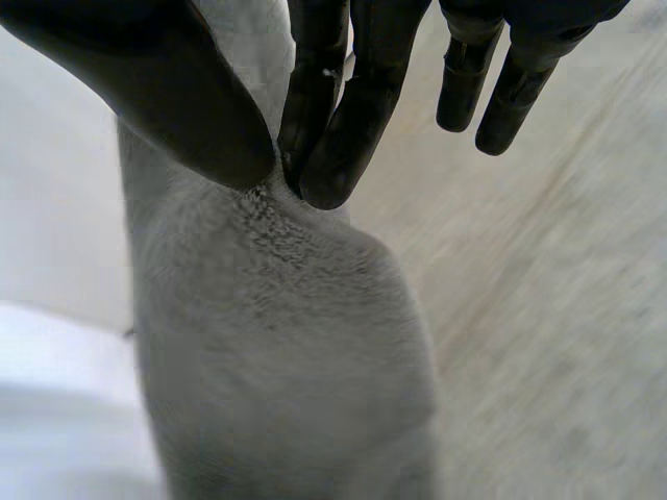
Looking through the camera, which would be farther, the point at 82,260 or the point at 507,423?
the point at 82,260

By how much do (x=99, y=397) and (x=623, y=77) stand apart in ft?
3.22

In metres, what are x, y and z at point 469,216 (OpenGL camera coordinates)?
(0.233, 0.051, -0.685)

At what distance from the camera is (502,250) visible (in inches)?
25.05

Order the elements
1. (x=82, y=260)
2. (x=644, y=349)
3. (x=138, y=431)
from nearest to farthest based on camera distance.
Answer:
(x=644, y=349) → (x=138, y=431) → (x=82, y=260)

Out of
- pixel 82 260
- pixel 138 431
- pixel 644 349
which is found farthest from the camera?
pixel 82 260

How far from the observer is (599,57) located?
0.70 metres

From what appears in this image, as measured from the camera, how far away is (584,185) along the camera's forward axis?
2.040 feet

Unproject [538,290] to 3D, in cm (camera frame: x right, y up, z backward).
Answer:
(30.1, -6.3, -59.0)

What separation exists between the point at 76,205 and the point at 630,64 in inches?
38.00

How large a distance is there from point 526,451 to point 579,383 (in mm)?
110

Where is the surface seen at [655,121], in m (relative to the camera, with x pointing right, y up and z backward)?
(0.491, 0.189, -0.614)

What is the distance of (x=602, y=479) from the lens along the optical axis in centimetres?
47.6

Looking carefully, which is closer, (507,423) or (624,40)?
(507,423)

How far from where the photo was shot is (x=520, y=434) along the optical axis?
52.9 cm

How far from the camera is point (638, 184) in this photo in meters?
0.59

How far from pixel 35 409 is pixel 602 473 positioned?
70.1 centimetres

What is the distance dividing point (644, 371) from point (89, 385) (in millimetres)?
782

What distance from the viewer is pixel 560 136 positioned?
671 mm

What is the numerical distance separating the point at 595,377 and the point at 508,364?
0.341ft

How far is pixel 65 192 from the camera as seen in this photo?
68.9 cm

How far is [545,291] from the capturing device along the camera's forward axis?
23.07 inches
